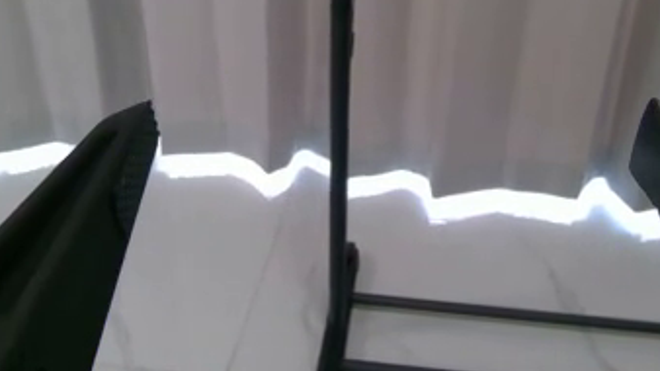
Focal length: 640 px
> Length of the straight line joining the surface at (149, 282) and the surface at (256, 221), in metres? Leave out the unit.
0.23
> For this image, determine the depth of the surface at (250, 282). (Unit: metres) Leave out the unit.
1.10
> how far between the surface at (250, 282) and the surface at (432, 41)
(Unit: metres) Leave out the unit.
0.56
> Could you estimate how far the surface at (432, 41) is from the camera, in metres? Leave out the unit.
1.20
> What's the distance between the surface at (36, 45) and the surface at (424, 305), in metres? Leave out the unit.
0.96
> Tell me if the surface at (553, 182) is farther away than the surface at (424, 305). Write 1 for yes and 0 for no.
1
> Where along the depth axis is the surface at (256, 221), counting from the camera, in metres? Leave out the unit.
1.23
> The surface at (149, 282) or the surface at (36, 45): which one is farther away from the camera?
surface at (36, 45)
